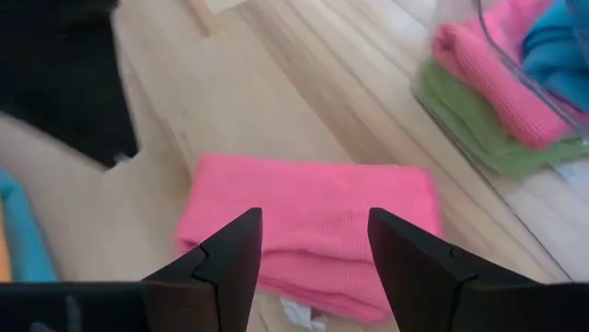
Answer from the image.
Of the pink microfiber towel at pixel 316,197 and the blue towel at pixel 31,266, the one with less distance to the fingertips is the pink microfiber towel.
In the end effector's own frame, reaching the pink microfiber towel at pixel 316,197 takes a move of 0.004 m right, 0.024 m down and 0.065 m forward.
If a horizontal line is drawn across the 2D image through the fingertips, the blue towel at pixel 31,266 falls below it.
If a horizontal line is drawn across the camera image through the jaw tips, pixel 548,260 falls below it.
